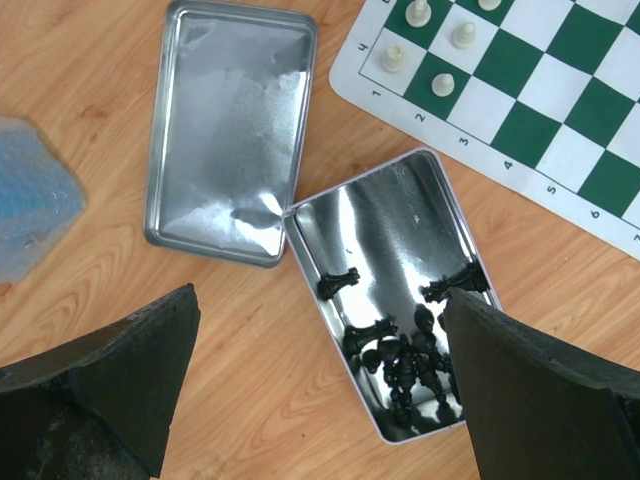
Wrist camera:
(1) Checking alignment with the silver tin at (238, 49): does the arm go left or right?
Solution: left
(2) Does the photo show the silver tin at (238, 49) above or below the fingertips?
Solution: above
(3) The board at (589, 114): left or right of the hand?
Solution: right
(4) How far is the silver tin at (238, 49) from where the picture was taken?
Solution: 33.1 cm
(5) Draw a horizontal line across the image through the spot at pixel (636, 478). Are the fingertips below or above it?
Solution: above
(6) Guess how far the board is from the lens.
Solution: 30.9 cm
